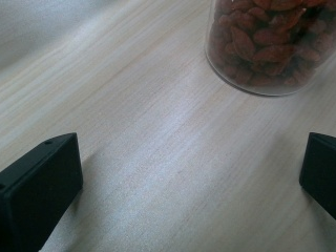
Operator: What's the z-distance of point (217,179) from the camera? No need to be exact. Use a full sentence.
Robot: As far as I can tell, point (217,179) is 110 millimeters from the camera.
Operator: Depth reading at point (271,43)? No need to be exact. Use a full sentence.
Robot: In camera coordinates, point (271,43) has a depth of 104 millimeters.
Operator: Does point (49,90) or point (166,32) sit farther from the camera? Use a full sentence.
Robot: Of point (49,90) and point (166,32), the more remote from the camera is point (166,32).
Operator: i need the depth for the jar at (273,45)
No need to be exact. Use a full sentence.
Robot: The estimated depth of the jar at (273,45) from the camera is 104 millimeters.
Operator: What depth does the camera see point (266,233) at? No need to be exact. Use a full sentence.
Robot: As far as I can tell, point (266,233) is 99 millimeters from the camera.
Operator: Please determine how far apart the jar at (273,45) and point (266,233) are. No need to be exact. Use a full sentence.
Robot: The jar at (273,45) and point (266,233) are 84 millimeters apart.
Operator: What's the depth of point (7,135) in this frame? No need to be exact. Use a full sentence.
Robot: Measured from the camera, point (7,135) is 117 millimeters away.
